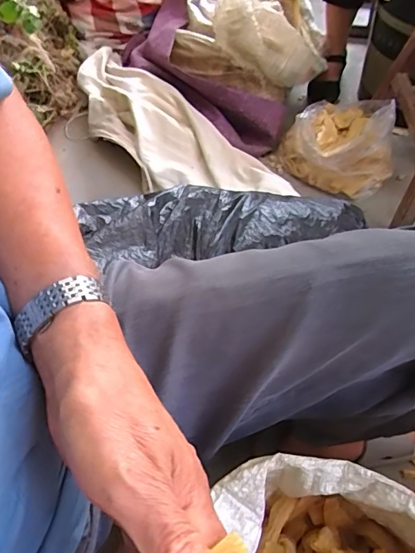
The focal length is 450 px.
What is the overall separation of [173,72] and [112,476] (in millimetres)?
1092

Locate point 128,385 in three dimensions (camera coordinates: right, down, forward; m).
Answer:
(-0.038, 0.053, 0.218)

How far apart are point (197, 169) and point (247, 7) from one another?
40.1 cm

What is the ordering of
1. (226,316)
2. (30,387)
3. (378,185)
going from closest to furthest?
(30,387) < (226,316) < (378,185)

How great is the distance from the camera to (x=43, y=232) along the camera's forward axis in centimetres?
25.9

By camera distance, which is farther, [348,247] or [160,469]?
[348,247]

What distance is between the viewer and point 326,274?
330 millimetres

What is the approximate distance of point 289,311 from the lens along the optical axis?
0.327 m

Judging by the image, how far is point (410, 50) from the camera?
0.938 meters

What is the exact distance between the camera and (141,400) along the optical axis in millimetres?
214

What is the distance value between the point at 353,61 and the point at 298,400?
1308 mm

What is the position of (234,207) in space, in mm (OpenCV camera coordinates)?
(44, -113, 747)

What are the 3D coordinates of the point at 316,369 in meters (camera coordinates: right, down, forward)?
(0.083, 0.070, 0.341)

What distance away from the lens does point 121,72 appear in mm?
1210

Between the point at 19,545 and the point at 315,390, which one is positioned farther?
the point at 315,390

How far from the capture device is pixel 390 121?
1031mm

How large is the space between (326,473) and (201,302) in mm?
167

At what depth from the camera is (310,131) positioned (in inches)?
39.73

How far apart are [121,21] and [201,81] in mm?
499

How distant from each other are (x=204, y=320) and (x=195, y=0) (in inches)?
45.43

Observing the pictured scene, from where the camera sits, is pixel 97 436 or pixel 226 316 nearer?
pixel 97 436

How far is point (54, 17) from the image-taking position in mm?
1348

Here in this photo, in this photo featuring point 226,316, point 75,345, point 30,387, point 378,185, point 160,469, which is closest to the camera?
point 160,469
